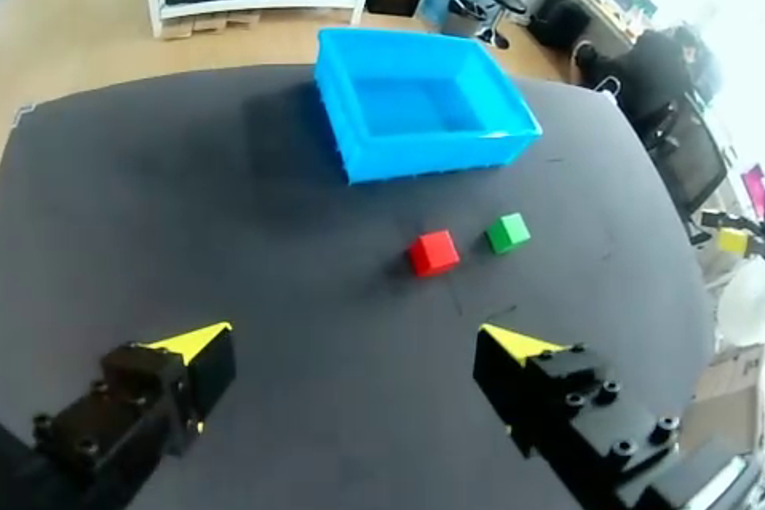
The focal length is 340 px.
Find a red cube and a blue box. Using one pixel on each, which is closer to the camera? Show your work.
Red cube: pixel (432, 255), depth ~ 27.6 cm
Blue box: pixel (419, 103), depth ~ 40.4 cm
Comparison: 27.6 < 40.4
Answer: red cube
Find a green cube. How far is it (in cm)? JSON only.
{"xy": [507, 232], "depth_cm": 30.9}
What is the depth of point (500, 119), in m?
0.387
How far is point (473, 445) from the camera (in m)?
0.226
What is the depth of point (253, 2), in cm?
143.7
